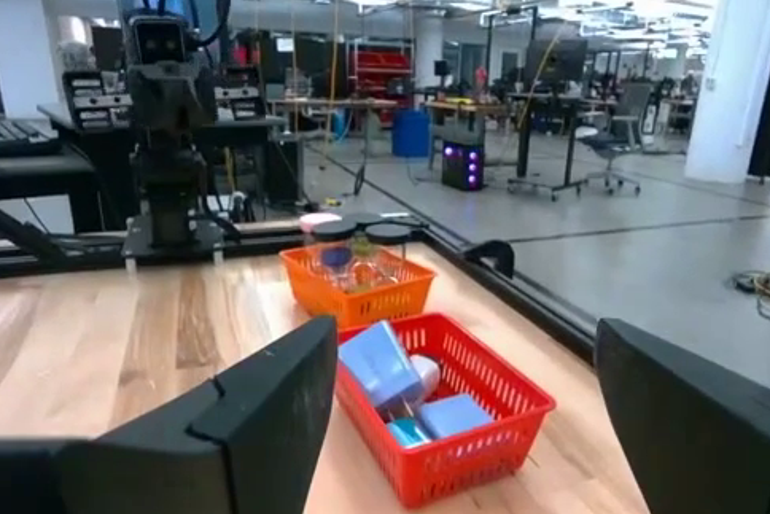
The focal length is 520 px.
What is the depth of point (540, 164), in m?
5.432
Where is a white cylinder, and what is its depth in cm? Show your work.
Location: (745, 31)
Edge pixels: (706, 63), (767, 76)
Apparent span = sqrt((767 - 706)^2 + (76 - 63)^2) = 62 px
Real span: about 54.1 cm
Depth = focal length * real span / apparent span = 520 * 54.1 / 62 = 453.7 cm
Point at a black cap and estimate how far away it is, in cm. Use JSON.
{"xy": [388, 234], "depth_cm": 52.4}
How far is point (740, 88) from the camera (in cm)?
475.3
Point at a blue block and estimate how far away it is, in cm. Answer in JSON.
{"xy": [452, 416], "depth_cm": 35.8}
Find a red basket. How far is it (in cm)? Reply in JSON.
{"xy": [435, 470], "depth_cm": 30.2}
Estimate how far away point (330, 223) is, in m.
0.555
